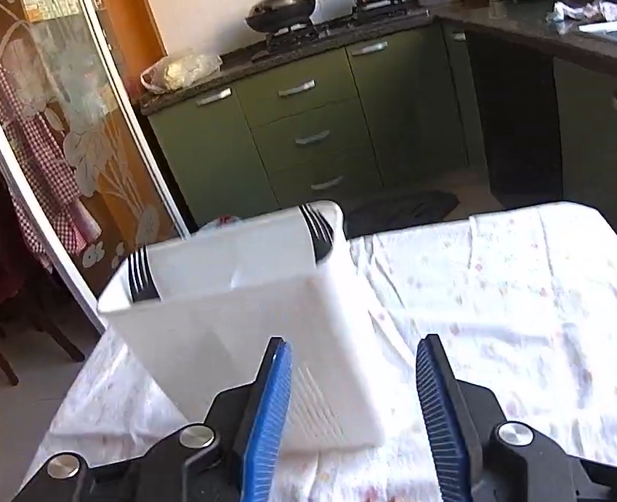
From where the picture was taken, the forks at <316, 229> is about 233 mm away.
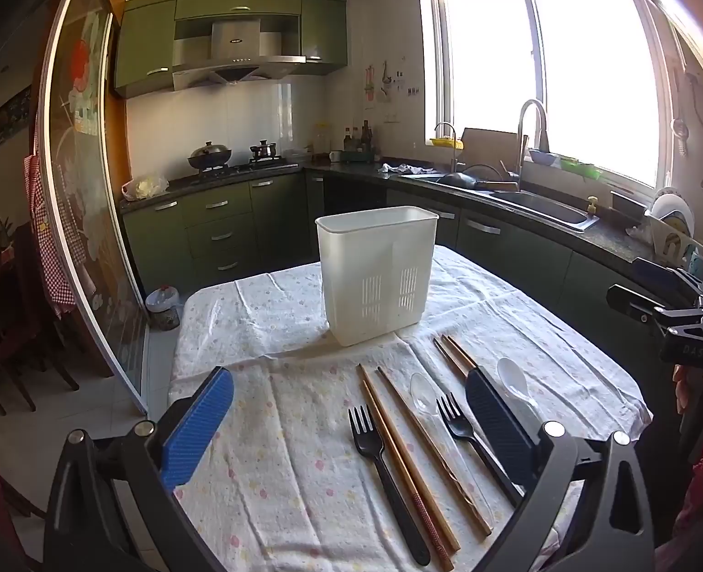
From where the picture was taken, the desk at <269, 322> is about 417 mm away.
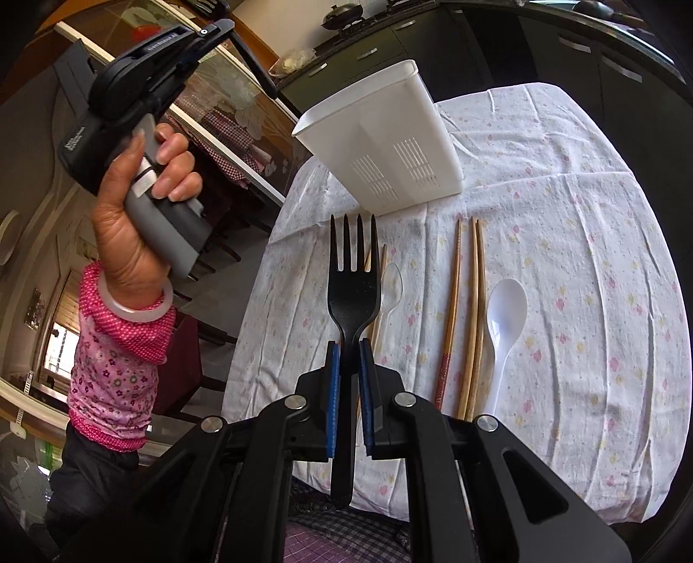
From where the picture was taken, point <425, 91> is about 186 mm away.
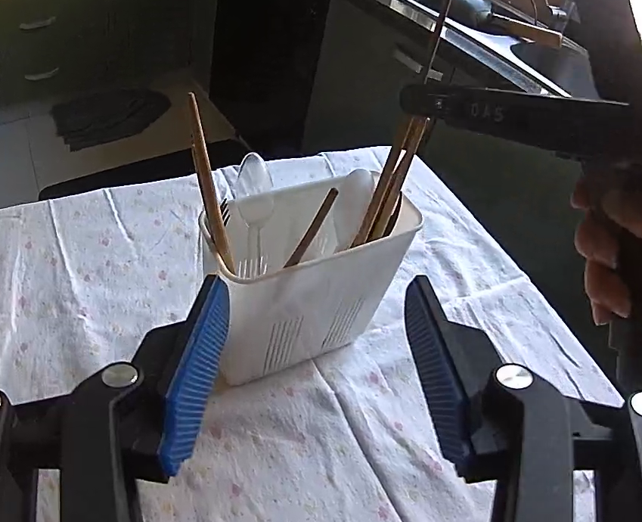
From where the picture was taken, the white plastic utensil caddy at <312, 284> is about 297 mm away.
